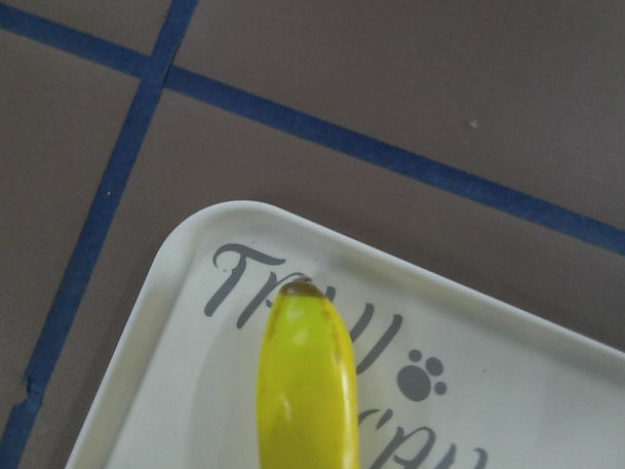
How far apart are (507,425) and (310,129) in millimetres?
140

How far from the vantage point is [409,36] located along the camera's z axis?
0.195m

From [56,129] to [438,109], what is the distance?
0.154 m

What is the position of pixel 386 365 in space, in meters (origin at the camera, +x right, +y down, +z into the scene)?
(0.029, 0.051, 0.186)

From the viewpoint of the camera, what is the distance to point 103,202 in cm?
19.0

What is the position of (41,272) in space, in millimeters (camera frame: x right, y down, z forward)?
(-107, 15, 188)

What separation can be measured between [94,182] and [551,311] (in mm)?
189

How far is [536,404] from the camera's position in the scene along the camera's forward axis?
0.609ft

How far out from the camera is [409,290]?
18.7 cm

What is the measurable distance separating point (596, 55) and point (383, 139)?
0.095 meters

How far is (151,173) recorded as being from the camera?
191 mm

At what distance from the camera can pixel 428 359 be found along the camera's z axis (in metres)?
0.186

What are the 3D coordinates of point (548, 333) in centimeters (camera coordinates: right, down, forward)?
(9.1, 3.8, 18.4)

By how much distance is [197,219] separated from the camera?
179 mm

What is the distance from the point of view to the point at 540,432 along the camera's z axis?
18.5 cm

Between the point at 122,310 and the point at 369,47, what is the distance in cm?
14.5

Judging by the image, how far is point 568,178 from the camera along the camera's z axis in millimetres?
193

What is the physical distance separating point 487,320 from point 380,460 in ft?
0.224
